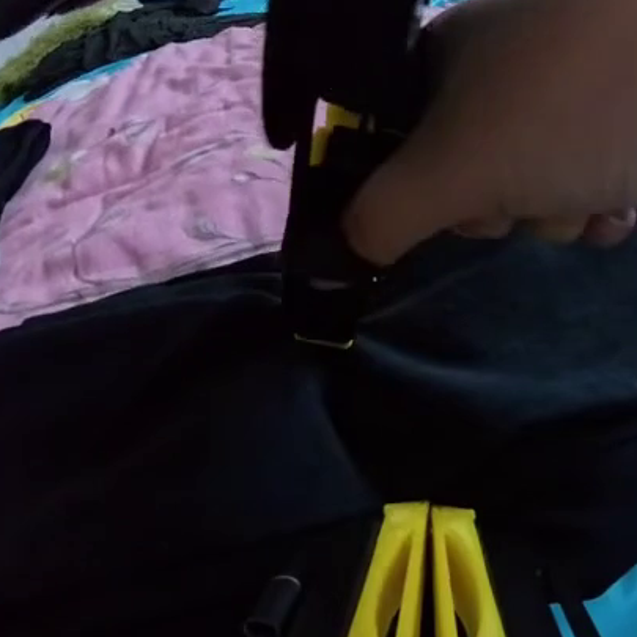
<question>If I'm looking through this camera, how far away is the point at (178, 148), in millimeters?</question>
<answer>~450 mm</answer>
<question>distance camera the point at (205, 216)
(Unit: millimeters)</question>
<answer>~341 mm</answer>
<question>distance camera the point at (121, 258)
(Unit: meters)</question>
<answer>~0.329 m</answer>
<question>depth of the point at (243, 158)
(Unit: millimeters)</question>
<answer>~396 mm</answer>
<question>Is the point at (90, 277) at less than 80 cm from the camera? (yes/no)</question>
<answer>yes</answer>
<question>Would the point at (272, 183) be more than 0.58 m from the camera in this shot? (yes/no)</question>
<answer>no</answer>
